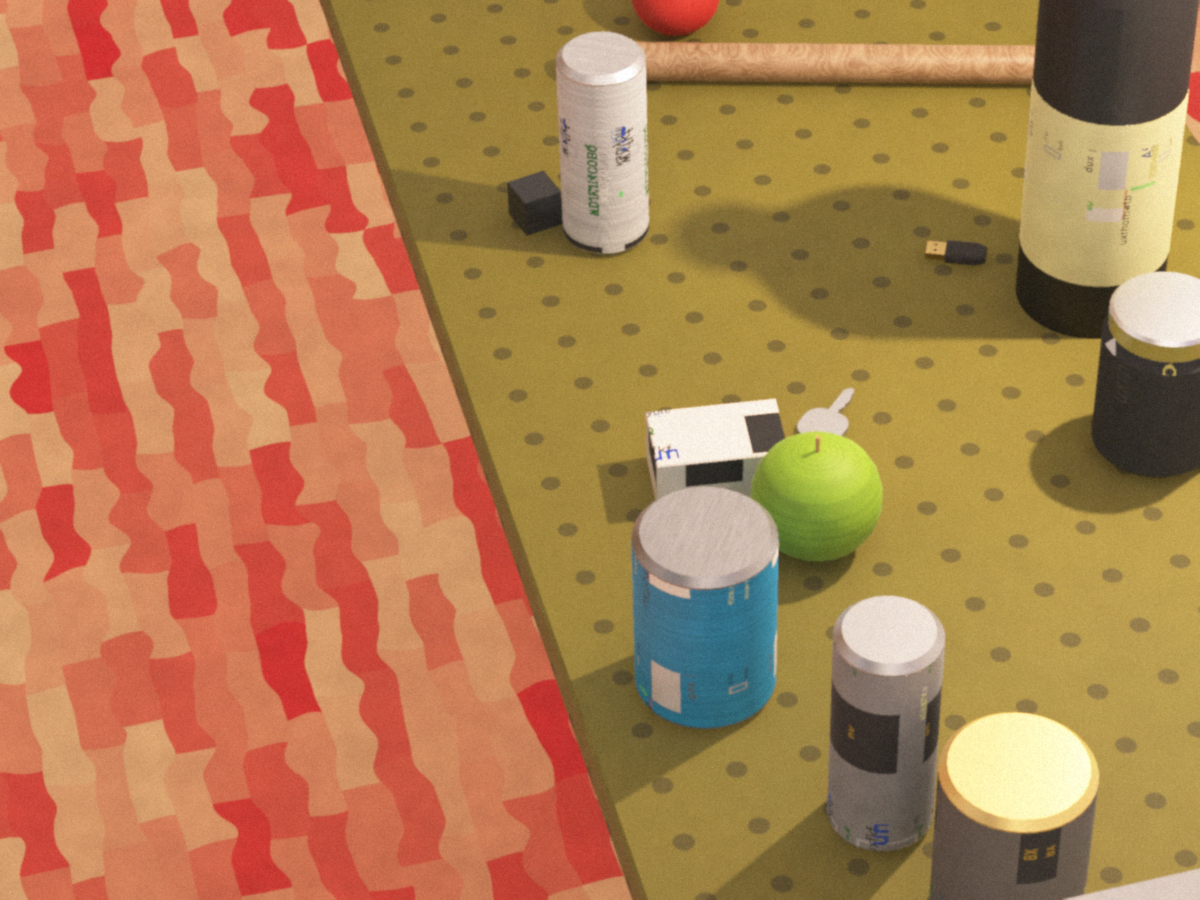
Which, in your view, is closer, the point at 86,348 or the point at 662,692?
the point at 662,692

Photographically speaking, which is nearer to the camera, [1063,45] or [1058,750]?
[1058,750]

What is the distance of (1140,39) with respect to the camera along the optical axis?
1684 millimetres

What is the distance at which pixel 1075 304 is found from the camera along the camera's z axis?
5.943 ft

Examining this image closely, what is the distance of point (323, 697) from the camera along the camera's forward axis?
2759 mm

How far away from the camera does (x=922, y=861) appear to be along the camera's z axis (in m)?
1.533

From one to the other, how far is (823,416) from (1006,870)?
1.358 feet

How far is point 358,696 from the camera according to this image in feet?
9.051

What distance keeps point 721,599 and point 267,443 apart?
1.530 meters

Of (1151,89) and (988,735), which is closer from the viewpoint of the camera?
(988,735)

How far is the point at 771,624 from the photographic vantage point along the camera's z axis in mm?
1576

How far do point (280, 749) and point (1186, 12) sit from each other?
4.233 feet

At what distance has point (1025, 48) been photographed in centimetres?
200.4

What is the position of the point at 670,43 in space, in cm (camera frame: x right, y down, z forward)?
(4.6, -26.6, 202.0)

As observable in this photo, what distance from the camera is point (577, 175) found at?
6.094 ft

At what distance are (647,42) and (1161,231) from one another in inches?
15.77

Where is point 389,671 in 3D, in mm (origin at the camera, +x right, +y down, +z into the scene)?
(-189, 199, 2781)
